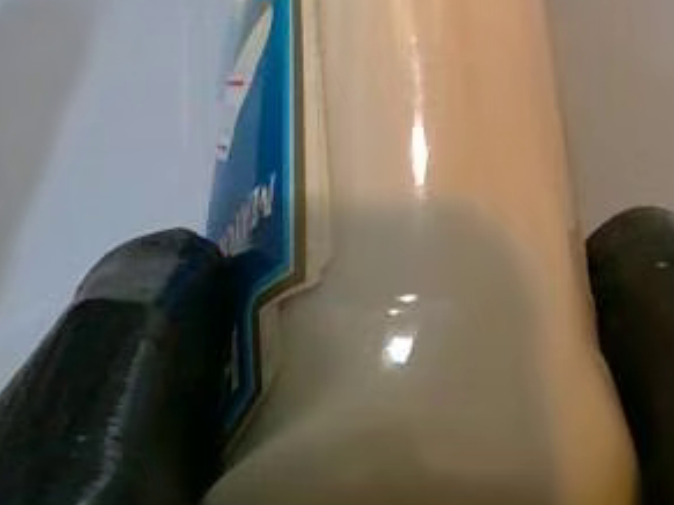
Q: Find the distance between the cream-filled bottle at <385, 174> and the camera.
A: 82 millimeters.
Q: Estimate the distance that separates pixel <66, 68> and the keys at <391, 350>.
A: I can't tell, because I don't see any keys.
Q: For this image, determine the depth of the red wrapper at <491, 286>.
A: The camera can't see the red wrapper from here.
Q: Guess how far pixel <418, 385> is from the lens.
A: 72 millimeters.
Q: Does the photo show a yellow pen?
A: No.
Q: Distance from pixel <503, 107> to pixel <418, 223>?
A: 16 millimeters.
